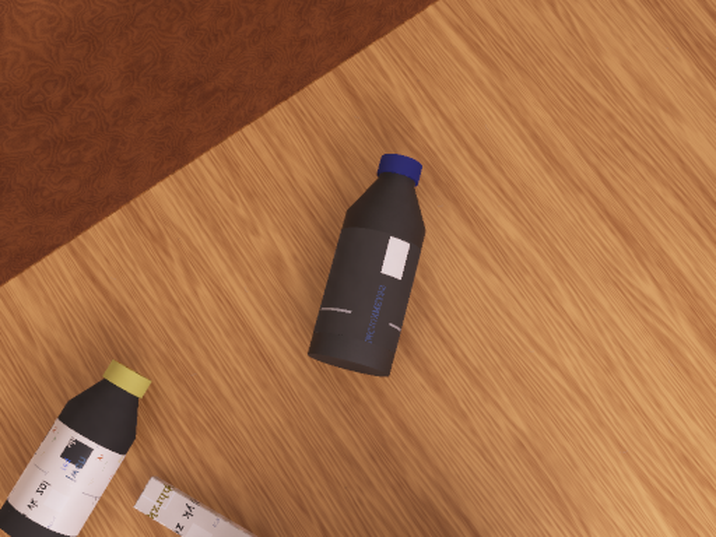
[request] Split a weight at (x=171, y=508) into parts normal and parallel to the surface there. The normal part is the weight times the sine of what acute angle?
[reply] 90 deg
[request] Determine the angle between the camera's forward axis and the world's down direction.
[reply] 13 deg
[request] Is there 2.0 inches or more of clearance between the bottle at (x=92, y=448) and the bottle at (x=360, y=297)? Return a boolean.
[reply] True
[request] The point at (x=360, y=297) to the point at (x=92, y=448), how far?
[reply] 7.7 inches
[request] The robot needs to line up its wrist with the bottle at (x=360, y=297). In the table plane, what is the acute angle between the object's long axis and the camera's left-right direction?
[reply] 75 deg
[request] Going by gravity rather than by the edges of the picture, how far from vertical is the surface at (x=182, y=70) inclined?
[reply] 0 deg
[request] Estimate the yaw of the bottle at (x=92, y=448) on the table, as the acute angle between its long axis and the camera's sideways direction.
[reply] 61 deg
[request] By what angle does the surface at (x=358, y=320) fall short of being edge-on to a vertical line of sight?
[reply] 88 deg
